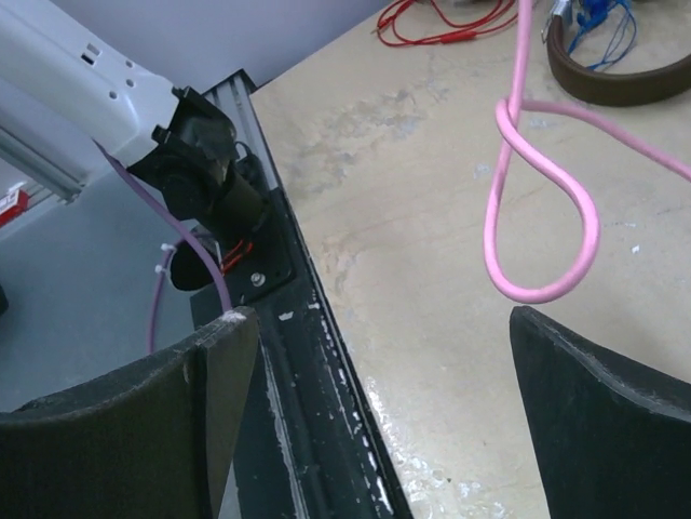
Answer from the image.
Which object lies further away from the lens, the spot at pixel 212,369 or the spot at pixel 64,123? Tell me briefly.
The spot at pixel 64,123 is further.
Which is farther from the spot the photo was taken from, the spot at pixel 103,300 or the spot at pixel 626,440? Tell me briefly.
The spot at pixel 103,300 is the more distant one.
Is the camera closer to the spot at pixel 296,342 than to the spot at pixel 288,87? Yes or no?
yes
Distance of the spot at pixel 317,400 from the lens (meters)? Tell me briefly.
The depth is 0.377m.
